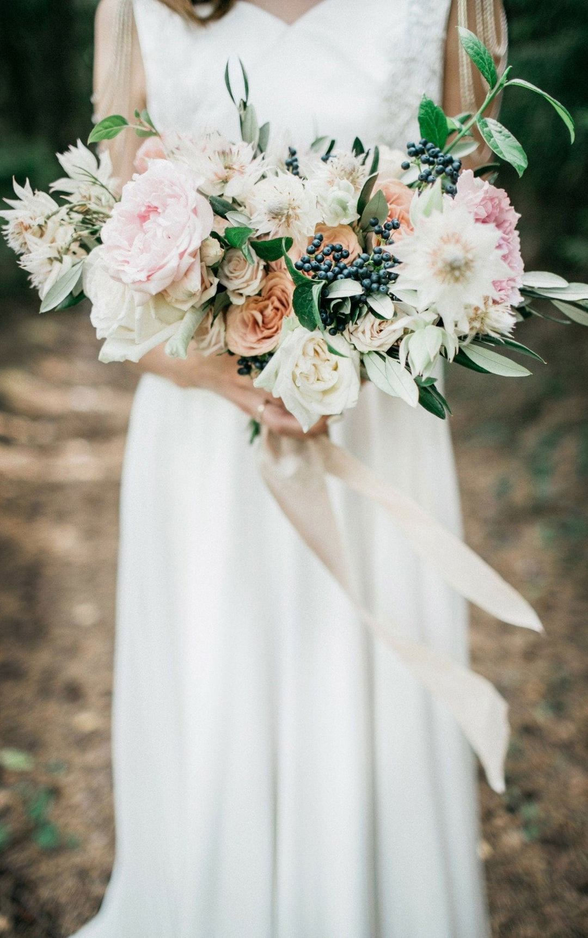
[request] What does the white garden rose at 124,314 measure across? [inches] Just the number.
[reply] 3.7
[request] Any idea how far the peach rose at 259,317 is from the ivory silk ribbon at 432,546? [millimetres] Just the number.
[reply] 318
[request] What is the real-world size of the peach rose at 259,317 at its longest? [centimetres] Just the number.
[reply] 8.5
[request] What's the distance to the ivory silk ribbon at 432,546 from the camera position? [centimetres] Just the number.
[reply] 96.8
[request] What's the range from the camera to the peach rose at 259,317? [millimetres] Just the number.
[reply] 814
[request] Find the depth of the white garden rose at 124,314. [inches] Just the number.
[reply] 31.0
